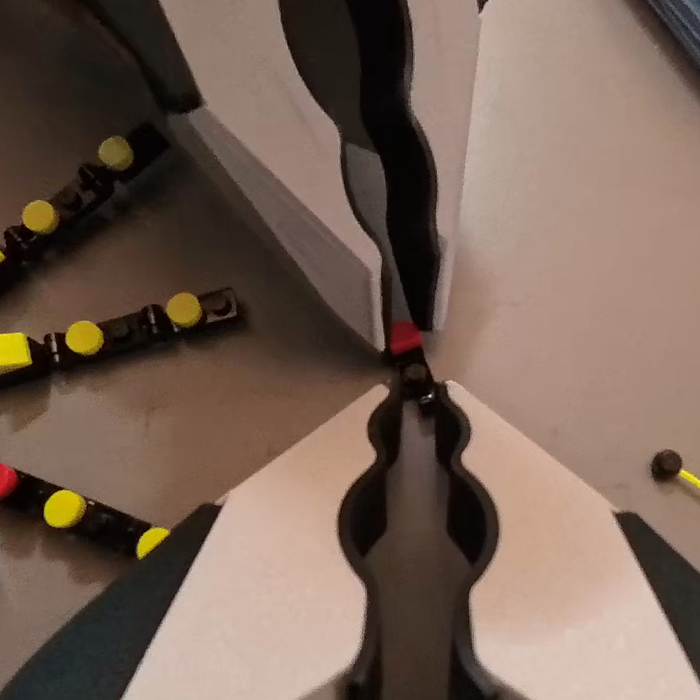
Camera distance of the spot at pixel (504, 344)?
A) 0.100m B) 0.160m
B)
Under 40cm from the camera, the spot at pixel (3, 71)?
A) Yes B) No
A)
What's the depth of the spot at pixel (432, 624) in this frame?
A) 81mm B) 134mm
B)
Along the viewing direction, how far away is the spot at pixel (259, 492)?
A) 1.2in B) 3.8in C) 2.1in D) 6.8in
B)
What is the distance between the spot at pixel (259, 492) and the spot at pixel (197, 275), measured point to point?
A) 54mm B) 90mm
B)
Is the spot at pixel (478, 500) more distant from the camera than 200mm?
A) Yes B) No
B)
